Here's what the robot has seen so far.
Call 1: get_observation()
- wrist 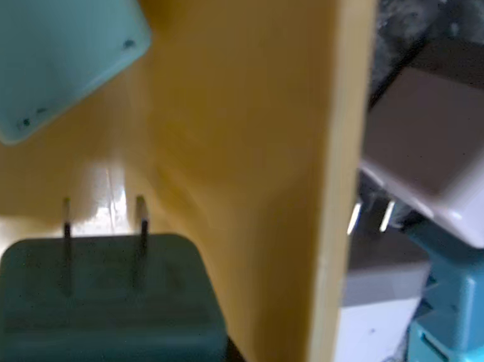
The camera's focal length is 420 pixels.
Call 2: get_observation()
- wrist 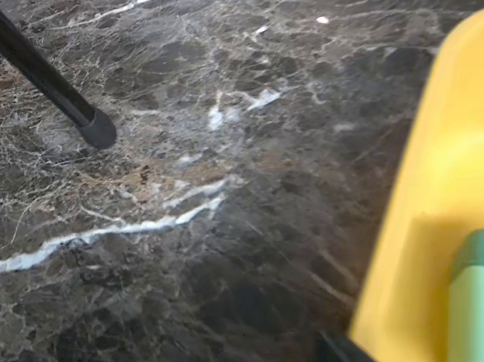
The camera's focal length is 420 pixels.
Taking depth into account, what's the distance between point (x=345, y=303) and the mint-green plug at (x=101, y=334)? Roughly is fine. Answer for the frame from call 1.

10 cm

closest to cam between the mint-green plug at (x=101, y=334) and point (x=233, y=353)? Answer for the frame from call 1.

The mint-green plug at (x=101, y=334)

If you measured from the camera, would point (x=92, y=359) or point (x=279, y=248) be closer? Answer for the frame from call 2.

Point (x=92, y=359)

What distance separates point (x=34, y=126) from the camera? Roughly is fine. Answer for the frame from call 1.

8 cm

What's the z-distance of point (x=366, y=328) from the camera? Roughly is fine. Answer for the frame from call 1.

16 cm

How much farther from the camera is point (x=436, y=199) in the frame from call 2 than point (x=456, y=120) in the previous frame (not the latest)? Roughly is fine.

8 cm

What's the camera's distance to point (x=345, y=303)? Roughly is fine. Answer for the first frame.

15 cm

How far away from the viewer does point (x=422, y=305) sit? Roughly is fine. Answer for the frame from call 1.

20 cm

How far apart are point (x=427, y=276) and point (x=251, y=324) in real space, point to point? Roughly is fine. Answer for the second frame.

7 cm

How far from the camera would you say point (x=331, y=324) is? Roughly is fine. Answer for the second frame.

19 cm

